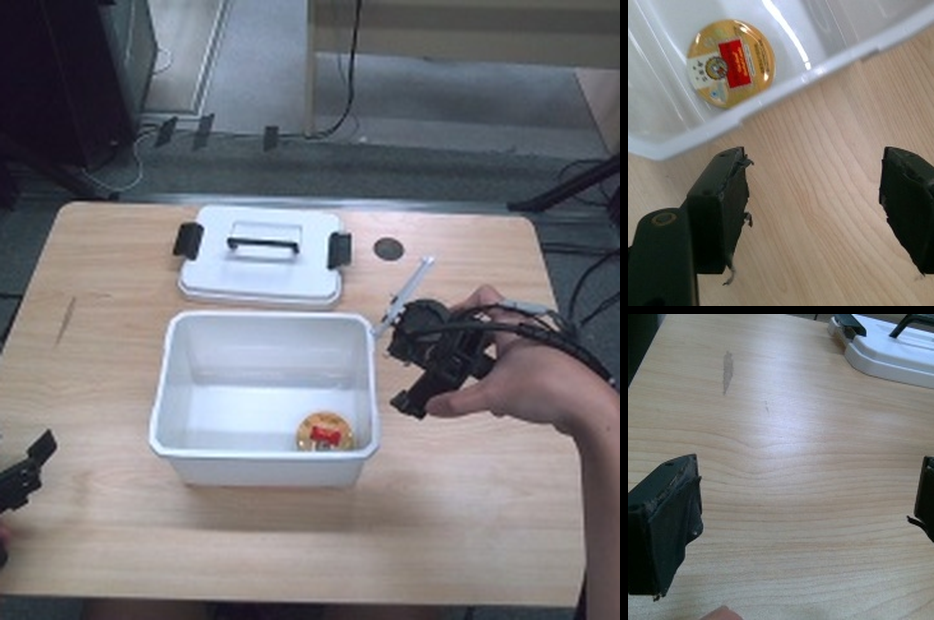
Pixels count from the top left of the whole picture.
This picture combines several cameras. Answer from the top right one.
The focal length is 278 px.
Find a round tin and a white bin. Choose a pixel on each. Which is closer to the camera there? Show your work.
Round tin: at (729, 61), depth ~ 21.9 cm
White bin: at (668, 149), depth ~ 24.2 cm
Comparison: 21.9 < 24.2
Answer: round tin
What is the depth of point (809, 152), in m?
0.255
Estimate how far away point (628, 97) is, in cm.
23.7
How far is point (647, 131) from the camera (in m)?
0.240
